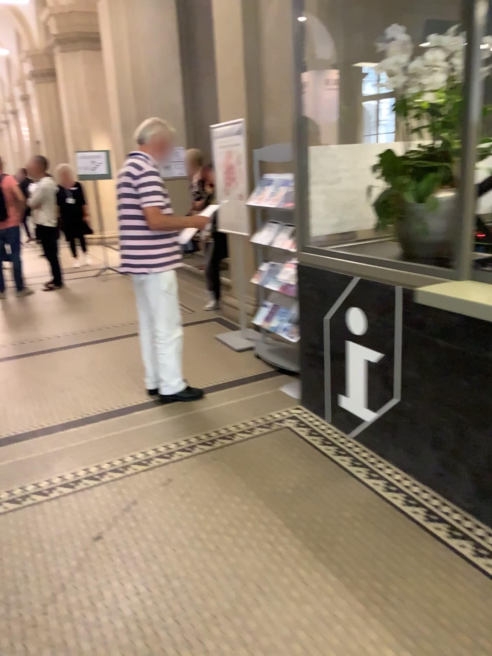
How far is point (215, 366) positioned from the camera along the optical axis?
423cm

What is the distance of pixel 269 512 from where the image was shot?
242 centimetres

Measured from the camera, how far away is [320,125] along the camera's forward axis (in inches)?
151

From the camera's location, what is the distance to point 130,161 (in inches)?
128

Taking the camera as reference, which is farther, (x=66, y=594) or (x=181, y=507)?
(x=181, y=507)

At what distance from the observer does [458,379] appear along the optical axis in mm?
2254

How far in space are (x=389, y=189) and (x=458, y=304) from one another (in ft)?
3.41

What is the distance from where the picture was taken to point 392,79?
257 cm

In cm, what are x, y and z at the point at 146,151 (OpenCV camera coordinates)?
(-61, -105, 328)

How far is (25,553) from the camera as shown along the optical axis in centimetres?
225

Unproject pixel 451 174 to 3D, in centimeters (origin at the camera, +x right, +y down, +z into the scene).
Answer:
(97, -72, 258)

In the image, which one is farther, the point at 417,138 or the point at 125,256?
the point at 125,256

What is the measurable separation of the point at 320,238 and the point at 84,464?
1.84 m

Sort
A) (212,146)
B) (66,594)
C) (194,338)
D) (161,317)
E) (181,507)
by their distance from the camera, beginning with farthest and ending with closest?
(194,338) → (212,146) → (161,317) → (181,507) → (66,594)

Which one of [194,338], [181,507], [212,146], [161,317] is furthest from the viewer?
[194,338]

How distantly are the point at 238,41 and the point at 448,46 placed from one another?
9.89 feet

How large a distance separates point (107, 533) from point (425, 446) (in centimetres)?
147

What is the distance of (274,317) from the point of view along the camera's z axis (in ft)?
13.7

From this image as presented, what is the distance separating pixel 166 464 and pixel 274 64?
10.9 feet

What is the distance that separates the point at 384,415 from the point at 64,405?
2164mm

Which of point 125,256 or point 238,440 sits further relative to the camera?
point 125,256

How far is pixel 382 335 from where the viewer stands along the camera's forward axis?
2.66m

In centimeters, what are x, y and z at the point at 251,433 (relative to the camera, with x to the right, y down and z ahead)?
(2, 62, 315)
